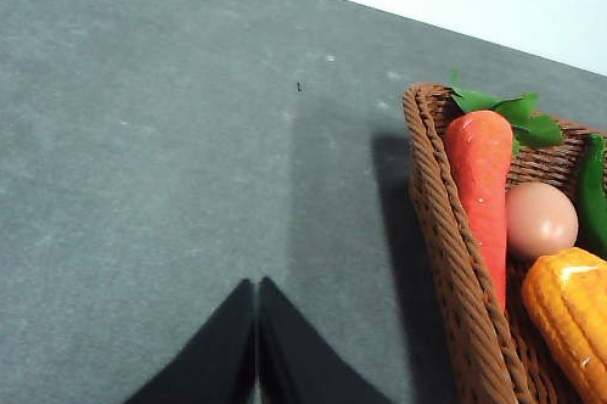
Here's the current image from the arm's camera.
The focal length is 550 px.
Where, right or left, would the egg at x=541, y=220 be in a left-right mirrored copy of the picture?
Left

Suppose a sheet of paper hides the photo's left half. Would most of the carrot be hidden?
No

